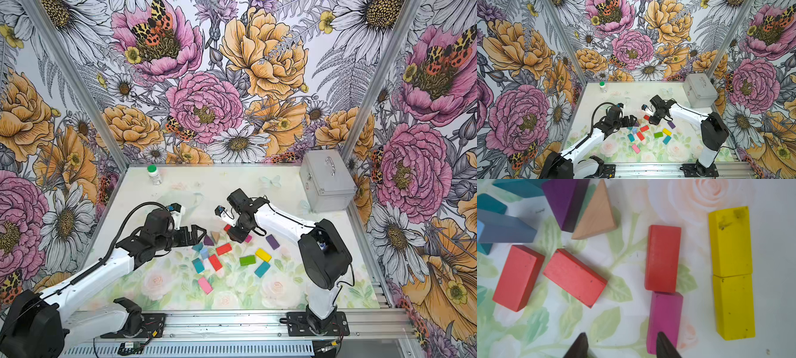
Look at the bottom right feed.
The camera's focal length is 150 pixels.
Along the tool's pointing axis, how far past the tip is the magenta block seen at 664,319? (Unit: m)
Close to 0.043m.

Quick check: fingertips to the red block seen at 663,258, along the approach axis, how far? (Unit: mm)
Something like 65mm.

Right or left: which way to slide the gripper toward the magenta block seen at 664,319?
From what I can see, right.

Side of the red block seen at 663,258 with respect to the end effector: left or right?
Right.

